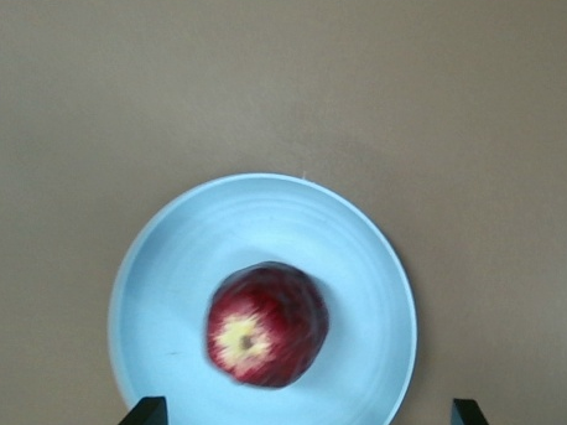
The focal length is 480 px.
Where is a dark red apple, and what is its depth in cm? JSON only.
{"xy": [268, 322], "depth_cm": 24.0}
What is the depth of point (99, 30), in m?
0.35
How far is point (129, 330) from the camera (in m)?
0.32
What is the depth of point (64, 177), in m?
0.35
